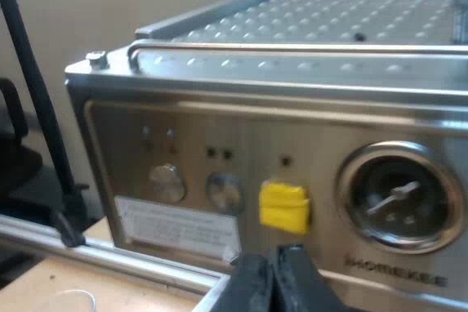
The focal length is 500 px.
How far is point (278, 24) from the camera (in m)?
0.310
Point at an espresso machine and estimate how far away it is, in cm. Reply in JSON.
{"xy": [336, 120], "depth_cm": 18.3}
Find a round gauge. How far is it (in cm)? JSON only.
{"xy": [400, 198], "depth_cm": 18.6}
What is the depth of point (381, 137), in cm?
17.8
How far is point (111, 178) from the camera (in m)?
0.249
